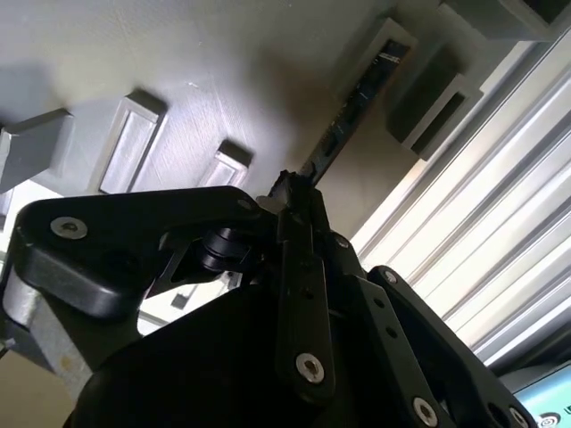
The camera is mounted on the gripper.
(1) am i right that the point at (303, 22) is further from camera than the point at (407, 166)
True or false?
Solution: False.
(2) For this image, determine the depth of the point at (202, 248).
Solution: About 10.4 cm.
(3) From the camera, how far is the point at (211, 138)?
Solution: Roughly 17.4 cm.
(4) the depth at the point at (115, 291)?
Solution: I'd say 6.5 cm.
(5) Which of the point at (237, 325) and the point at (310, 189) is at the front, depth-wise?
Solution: Looks like the point at (237, 325).
